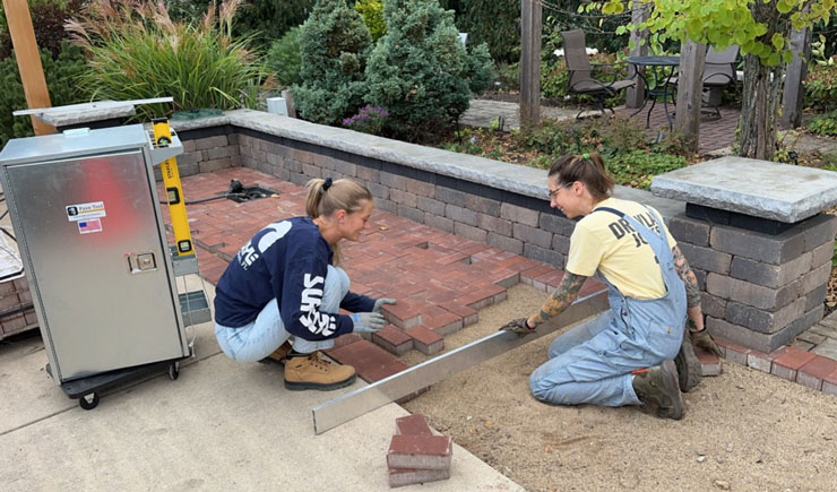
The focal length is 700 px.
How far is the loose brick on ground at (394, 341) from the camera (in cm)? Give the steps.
Endpoints: (368, 337), (413, 348)
Real size: about 22.9 cm
Size in the image = sqrt((413 - 368)^2 + (348 - 337)^2) = 46 px
Distance = focal length * real size / size in the image = 700 * 22.9 / 46 = 348.5 cm
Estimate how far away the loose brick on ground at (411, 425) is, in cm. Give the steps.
Endpoints: (396, 430), (431, 428)
Real size: about 13.2 cm
Size in the image = sqrt((431 - 396)^2 + (430 - 428)^2) = 35 px
Distance = focal length * real size / size in the image = 700 * 13.2 / 35 = 264.0 cm
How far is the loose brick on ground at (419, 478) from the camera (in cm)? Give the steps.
Endpoints: (388, 477), (449, 477)
Real size: about 21.7 cm
Size in the image = 449 - 388 = 61 px
Distance = focal length * real size / size in the image = 700 * 21.7 / 61 = 249.0 cm
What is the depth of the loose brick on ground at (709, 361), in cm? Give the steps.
Endpoints: (697, 347), (707, 376)
Real size: about 13.8 cm
Size in the image = sqrt((707 - 697)^2 + (376 - 347)^2) = 31 px
Distance = focal length * real size / size in the image = 700 * 13.8 / 31 = 311.6 cm
